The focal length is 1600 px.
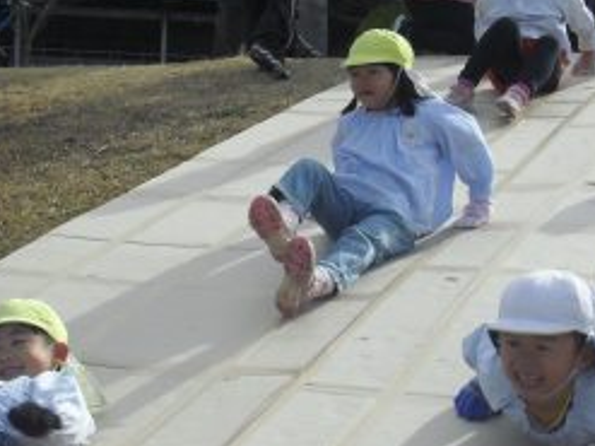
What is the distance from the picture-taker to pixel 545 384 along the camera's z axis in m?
4.00

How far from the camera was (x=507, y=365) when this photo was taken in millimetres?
4025

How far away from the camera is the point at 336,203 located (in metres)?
6.12

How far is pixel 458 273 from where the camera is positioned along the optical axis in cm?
580

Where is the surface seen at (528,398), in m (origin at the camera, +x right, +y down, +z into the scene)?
(0.60, 0.45, 4.11)

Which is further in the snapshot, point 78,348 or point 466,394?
point 78,348

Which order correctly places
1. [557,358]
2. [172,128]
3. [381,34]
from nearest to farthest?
[557,358]
[381,34]
[172,128]

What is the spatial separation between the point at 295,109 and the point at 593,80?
171 cm

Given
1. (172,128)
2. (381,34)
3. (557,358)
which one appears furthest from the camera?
(172,128)

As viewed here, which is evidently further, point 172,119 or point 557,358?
point 172,119

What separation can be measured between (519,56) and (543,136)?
2.77 feet

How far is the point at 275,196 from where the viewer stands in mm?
5823

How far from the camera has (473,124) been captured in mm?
6318

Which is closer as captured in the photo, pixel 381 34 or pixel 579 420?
pixel 579 420

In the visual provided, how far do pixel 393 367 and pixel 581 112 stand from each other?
3631mm

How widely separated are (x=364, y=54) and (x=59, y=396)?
2.41 m

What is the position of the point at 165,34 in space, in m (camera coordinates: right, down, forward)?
(-2.17, -3.08, 26.37)

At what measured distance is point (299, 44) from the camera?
11.7 m

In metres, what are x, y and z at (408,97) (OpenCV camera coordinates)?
(0.44, -0.50, 6.41)

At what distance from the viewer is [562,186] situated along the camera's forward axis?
271 inches

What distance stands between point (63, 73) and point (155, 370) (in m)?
6.21

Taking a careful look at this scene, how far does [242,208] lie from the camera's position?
7.00 metres

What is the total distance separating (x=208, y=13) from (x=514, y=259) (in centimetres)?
2153
